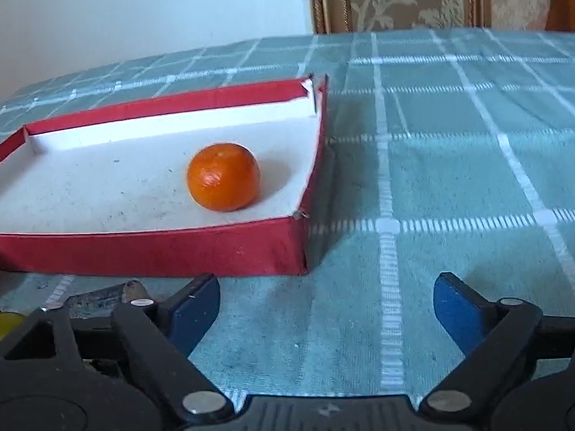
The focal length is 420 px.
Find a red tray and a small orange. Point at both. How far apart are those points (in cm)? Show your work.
Red tray: pixel (85, 192), depth: about 28.0 cm
Small orange: pixel (224, 172), depth: about 23.0 cm
Offset across the image: about 12.7 cm
Depth offset = 28.0 - 23.0 = 5.0 cm
Distance = sqrt(offset across the image^2 + depth offset^2) = sqrt(12.7^2 + 5.0^2) = 13.6 cm
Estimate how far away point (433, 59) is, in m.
0.468
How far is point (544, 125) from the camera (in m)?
0.304
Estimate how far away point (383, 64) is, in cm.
46.6
